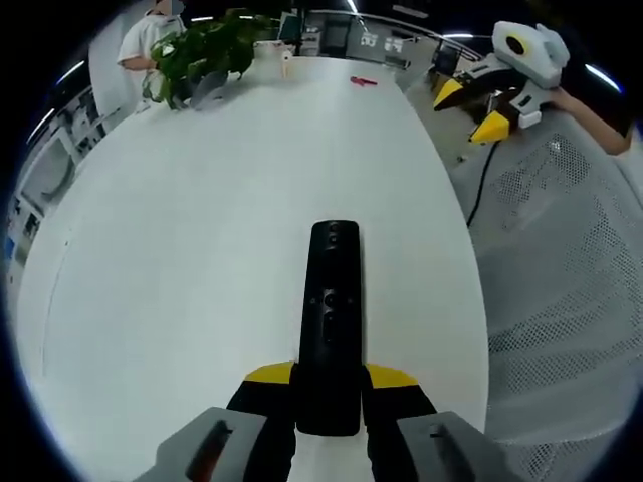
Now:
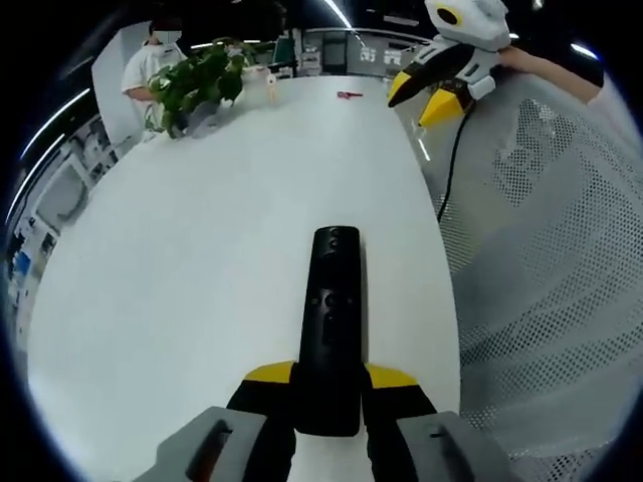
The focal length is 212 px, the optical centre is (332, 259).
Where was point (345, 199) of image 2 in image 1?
[384, 197]
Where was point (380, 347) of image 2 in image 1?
[430, 347]
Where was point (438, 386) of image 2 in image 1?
[471, 377]
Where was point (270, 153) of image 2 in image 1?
[293, 135]
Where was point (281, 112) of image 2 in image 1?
[295, 92]
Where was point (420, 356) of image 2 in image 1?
[459, 353]
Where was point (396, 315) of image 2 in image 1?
[440, 317]
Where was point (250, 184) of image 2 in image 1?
[278, 168]
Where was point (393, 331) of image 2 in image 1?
[439, 332]
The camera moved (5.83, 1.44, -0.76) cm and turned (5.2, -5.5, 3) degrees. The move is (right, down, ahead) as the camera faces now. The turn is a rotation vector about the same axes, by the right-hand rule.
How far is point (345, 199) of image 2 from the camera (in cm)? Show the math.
Same point in image 1: (384, 197)
Lens distortion: small
With the camera's turn undone = (384, 197) rotated by (-5.2, 5.5, -3) degrees = (402, 213)
Shift in x = 402 − 345 = 57 px
Pixels from centre = 402 − 332 = 70 px
Depth = (focal length × move right − pixels from centre × move ahead) / shift = (212 × 5.83 − 70 × (-0.76)) / 57 = (1235.96 − (-53.2)) / 57 = 1289.16 / 57 = 22.6 cm
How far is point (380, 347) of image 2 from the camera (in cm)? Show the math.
Same point in image 1: (430, 347)
Lens distortion: too large to triangulate
Depth by eye ≈ 13.3 cm
